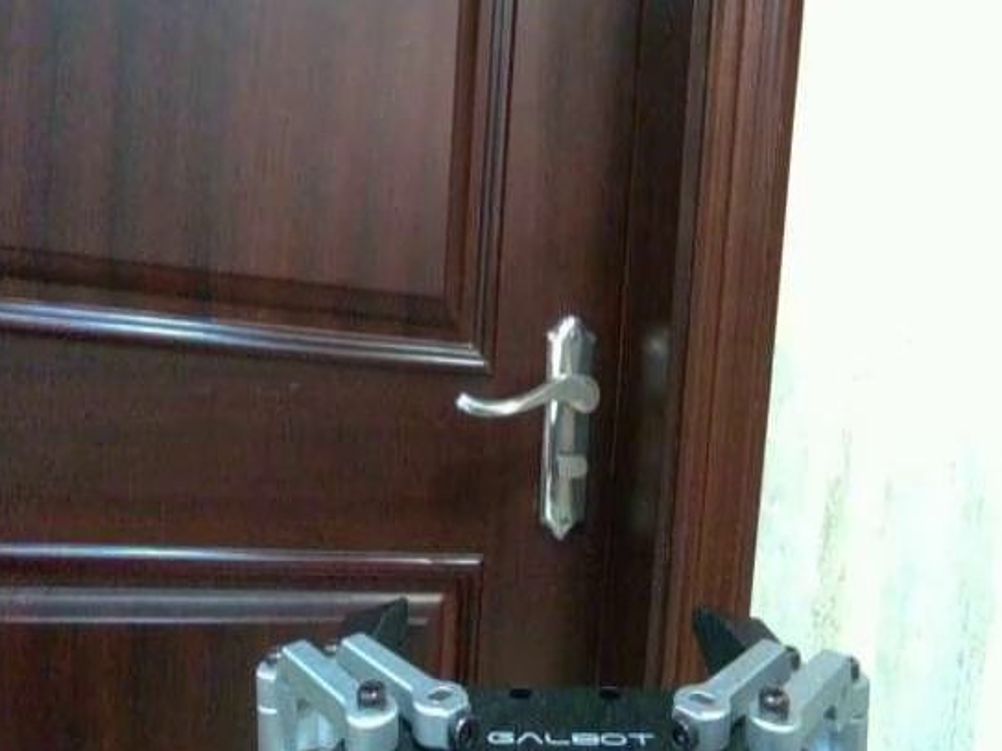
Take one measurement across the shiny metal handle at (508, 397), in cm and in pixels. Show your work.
True span: about 12.3 cm
Opposite edges: (456, 401), (598, 392)
Apparent span = sqrt((598 - 456)^2 + (401 - 392)^2) = 142 px
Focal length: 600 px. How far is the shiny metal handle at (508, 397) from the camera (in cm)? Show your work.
Depth = focal length * true span / apparent span = 600 * 12.3 / 142 = 52.0 cm
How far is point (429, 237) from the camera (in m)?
0.503
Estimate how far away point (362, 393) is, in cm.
49.5
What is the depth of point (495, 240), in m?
0.515
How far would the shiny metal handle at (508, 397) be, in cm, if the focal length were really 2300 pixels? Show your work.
Depth = focal length * true span / apparent span = 2300 * 12.3 / 142 = 199.2 cm
